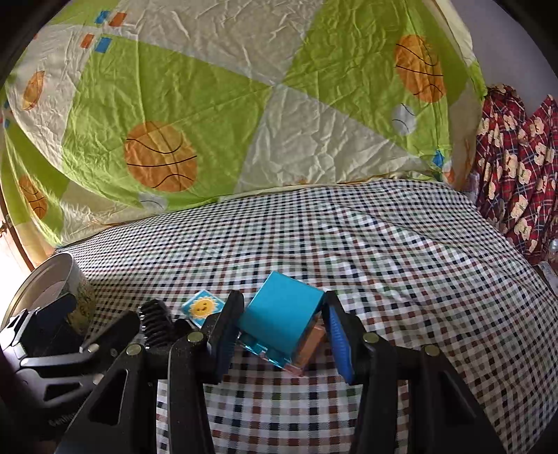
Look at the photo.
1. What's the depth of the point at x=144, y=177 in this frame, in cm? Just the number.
35.3
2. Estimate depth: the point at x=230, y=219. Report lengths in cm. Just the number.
35.9
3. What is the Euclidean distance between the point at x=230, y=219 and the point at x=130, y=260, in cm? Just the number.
19.5
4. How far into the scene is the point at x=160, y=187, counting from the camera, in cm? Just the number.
37.6
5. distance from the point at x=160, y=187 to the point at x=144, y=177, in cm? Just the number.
4.3
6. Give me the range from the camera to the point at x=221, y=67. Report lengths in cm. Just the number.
26.1
